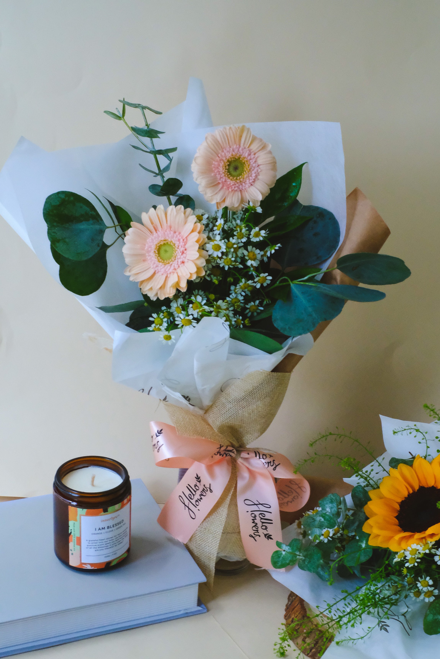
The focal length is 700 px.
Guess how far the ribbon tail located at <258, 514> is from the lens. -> 67.9 cm
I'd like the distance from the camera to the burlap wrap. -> 68.4 cm
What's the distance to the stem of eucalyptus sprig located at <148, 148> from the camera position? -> 67.3 cm
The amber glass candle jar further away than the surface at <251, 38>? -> No
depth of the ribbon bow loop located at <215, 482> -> 68.1 cm
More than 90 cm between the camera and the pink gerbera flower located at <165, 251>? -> No
